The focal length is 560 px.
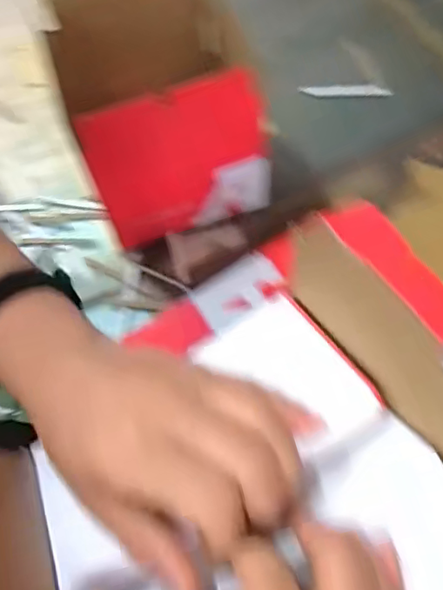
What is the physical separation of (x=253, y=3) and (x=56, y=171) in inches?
15.18

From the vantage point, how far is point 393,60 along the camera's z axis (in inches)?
28.18

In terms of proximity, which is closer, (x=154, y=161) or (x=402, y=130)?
(x=154, y=161)

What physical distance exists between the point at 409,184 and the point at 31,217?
44.2cm

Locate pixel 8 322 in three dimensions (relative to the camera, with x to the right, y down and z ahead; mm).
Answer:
(-111, 14, 287)

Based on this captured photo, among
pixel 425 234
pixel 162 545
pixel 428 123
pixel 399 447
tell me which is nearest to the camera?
pixel 162 545

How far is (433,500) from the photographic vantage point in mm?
510

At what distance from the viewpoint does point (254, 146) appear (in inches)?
21.95

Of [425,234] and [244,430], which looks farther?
[425,234]

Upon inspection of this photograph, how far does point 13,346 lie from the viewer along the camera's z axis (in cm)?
28.3

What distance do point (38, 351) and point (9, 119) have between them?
1.874 ft

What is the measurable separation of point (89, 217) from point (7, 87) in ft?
0.905

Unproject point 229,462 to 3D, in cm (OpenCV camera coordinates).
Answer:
(0.3, 6.7, 23.4)

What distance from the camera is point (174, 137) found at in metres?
0.536

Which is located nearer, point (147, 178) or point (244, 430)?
point (244, 430)

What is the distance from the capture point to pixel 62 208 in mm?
666

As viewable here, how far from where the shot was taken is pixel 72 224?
2.133ft

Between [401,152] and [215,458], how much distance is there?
1.938 feet

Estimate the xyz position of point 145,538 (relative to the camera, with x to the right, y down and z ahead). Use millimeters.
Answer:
(-32, 100, 238)

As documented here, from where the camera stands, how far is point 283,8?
781 mm

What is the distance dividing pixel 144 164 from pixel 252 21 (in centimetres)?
36.7

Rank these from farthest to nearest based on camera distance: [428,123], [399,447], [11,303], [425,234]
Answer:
[428,123], [425,234], [399,447], [11,303]

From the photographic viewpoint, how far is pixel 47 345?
283mm
